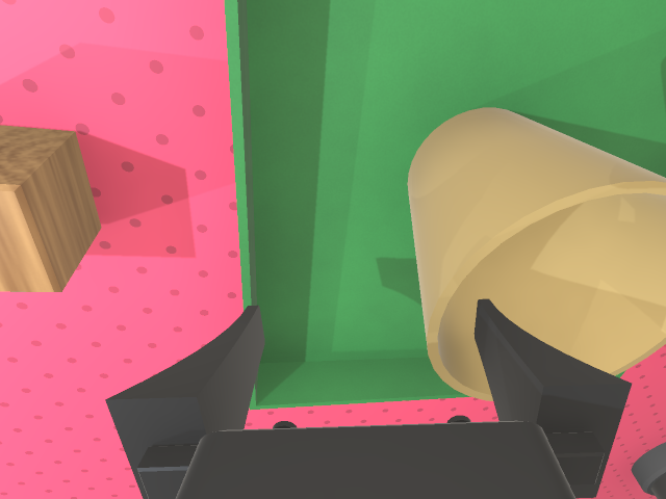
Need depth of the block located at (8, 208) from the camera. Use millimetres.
127 mm
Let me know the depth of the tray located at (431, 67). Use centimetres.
14.5 cm
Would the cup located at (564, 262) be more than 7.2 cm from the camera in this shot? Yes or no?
yes
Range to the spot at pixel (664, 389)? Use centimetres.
30.4 cm
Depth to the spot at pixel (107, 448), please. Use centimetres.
27.8 cm
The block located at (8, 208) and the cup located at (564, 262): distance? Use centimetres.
18.2 cm
